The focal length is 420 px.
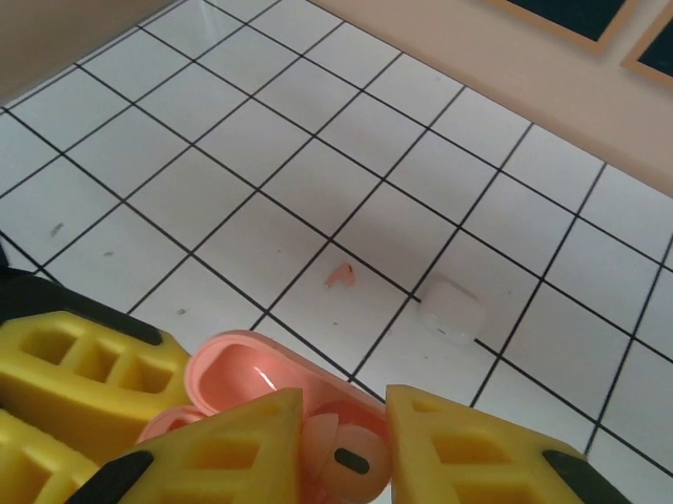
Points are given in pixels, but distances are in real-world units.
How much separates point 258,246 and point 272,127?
0.161 m

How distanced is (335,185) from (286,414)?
15.85 inches

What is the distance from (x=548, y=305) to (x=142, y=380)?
1.332ft

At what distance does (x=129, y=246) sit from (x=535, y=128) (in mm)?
496

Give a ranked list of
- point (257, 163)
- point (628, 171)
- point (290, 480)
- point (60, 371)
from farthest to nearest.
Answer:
point (628, 171)
point (257, 163)
point (60, 371)
point (290, 480)

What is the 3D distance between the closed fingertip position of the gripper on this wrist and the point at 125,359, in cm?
5.7

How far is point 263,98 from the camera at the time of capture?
1.692 feet

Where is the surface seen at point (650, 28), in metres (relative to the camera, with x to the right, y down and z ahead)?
(0.303, -0.220, 0.398)

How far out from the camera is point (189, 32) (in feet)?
1.846

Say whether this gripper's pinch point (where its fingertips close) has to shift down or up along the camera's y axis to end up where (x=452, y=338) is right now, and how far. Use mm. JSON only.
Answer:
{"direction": "down", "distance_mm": 42}

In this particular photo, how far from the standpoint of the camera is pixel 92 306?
11.0 centimetres

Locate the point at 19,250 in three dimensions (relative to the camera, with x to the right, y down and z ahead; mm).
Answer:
(-312, -6, 405)

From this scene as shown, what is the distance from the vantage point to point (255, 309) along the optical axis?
394 mm

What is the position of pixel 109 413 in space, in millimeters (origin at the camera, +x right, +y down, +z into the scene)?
(-53, 37, 96)

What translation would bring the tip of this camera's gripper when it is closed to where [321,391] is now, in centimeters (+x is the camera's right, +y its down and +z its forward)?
(-0.6, -0.3, 0.5)

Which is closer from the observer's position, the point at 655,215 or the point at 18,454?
the point at 18,454

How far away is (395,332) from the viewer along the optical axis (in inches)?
15.48

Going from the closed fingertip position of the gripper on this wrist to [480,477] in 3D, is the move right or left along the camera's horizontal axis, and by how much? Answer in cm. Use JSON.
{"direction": "right", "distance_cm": 1.8}

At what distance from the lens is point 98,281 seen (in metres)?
0.396

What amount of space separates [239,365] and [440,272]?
1.151 feet

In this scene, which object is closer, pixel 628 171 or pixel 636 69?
pixel 636 69

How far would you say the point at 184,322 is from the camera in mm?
384

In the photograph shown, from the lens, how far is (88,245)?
16.24 inches

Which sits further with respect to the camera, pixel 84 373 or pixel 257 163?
pixel 257 163

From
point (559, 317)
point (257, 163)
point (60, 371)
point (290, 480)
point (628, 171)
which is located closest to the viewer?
point (290, 480)

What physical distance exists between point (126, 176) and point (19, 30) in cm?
26.4

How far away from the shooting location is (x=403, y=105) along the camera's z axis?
1.724 ft
